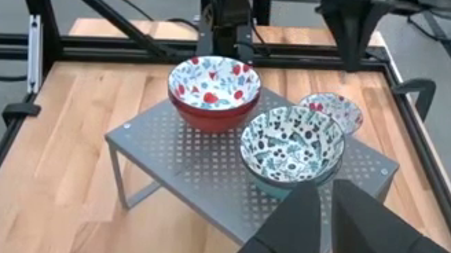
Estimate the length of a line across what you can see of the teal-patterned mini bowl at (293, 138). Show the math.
Actual size: about 11.4 cm
Edges: (245, 165), (341, 130)
Apparent size = sqrt((341 - 245)^2 + (165 - 130)^2) = 102 px
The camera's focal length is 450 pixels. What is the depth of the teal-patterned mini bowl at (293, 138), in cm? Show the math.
Depth = focal length * actual size / apparent size = 450 * 11.4 / 102 = 50.3 cm
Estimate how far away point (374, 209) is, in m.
0.086
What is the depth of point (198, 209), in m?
0.513
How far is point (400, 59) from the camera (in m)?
2.638
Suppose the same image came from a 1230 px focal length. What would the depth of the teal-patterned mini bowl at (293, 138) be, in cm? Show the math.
Depth = focal length * actual size / apparent size = 1230 * 11.4 / 102 = 137.5 cm
